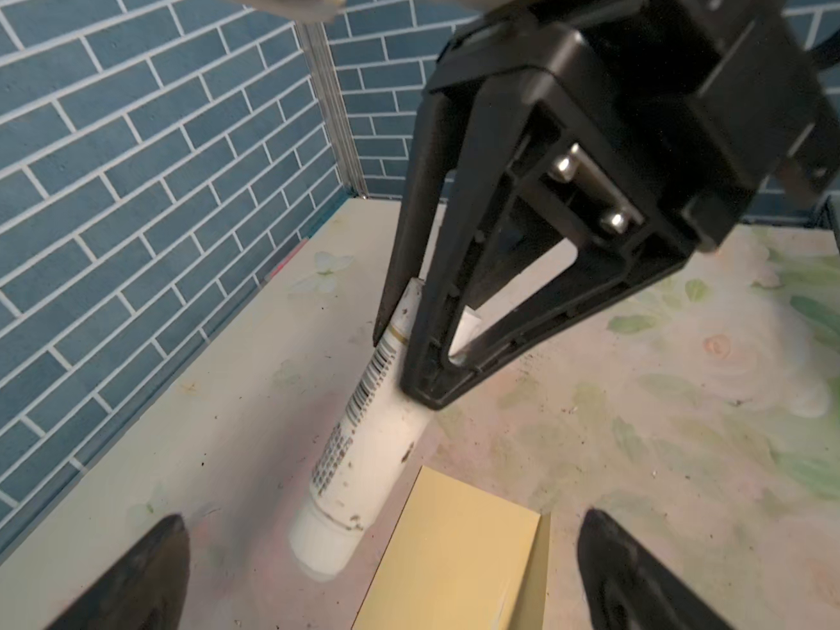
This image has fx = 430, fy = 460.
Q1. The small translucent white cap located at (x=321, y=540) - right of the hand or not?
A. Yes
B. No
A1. B.

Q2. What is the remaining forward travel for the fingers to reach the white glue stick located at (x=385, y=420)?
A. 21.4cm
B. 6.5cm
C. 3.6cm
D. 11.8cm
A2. C.

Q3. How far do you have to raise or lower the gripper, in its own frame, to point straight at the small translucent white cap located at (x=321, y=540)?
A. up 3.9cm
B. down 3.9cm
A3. B.

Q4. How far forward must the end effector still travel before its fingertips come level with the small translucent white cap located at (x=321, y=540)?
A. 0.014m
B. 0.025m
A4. B.

